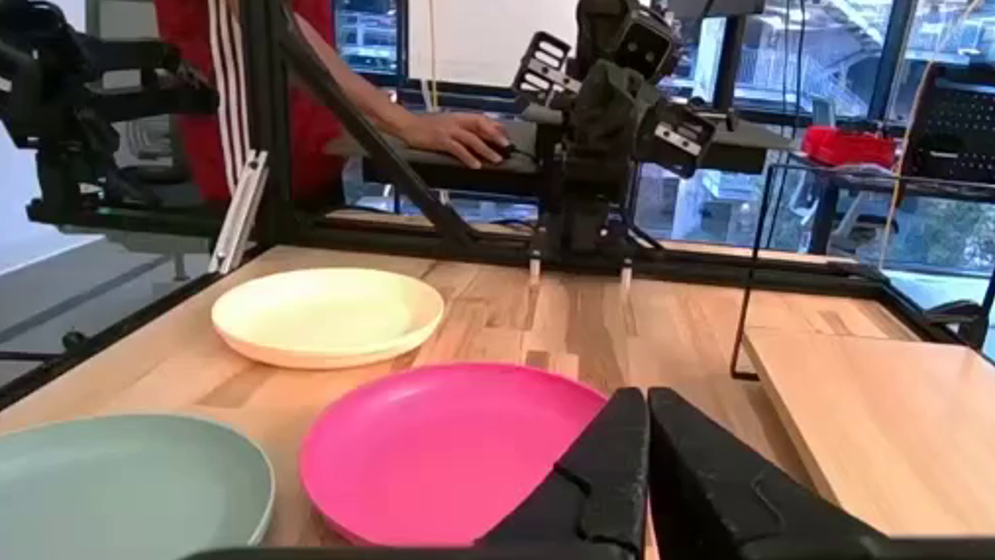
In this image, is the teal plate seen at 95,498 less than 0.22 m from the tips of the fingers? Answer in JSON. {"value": false}
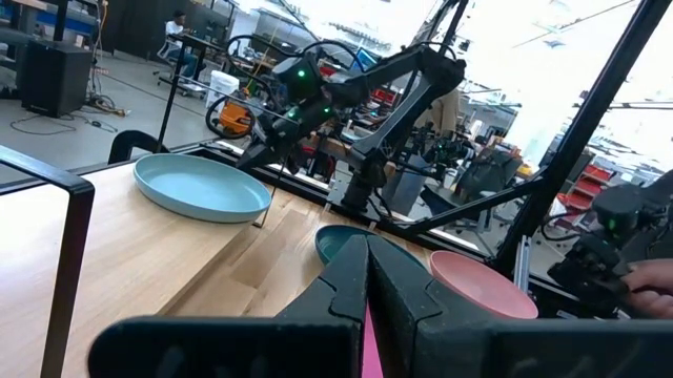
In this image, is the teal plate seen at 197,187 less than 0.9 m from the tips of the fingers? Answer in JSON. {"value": true}
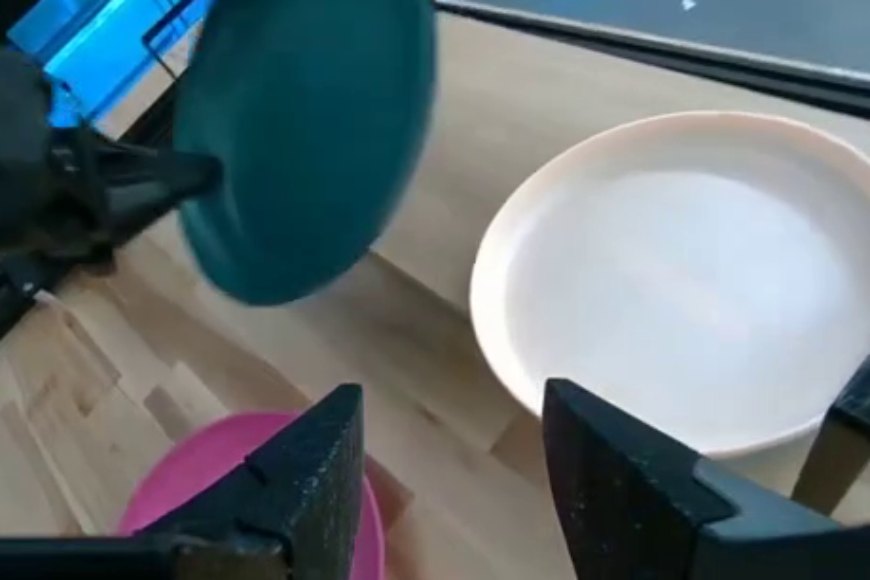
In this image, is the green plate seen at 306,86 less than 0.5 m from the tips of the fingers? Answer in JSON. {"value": true}
